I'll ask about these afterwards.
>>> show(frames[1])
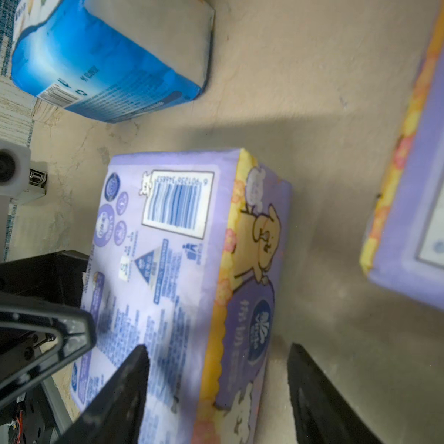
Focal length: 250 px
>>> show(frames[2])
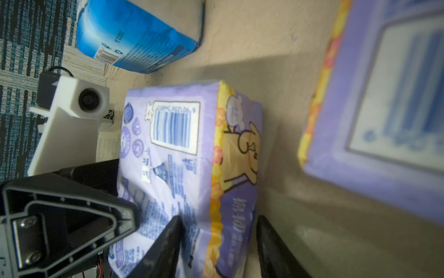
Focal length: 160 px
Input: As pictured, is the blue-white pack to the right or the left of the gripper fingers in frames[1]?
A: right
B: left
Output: B
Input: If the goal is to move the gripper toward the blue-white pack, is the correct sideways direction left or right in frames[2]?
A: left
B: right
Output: A
